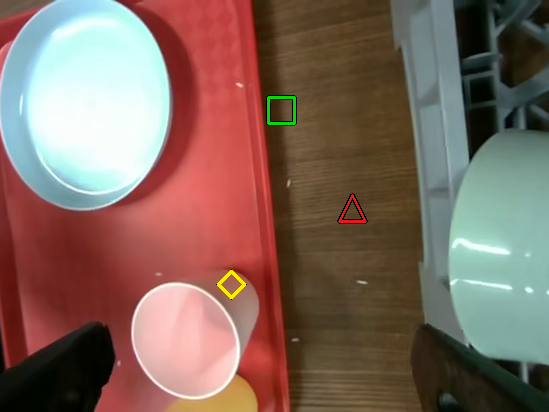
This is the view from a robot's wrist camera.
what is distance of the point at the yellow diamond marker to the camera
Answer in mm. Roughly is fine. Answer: ~274 millimeters
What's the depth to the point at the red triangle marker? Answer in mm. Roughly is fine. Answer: ~285 millimeters
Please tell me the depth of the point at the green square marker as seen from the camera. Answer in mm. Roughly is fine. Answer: ~294 millimeters
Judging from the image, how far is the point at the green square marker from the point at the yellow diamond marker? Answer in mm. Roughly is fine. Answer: ~140 millimeters
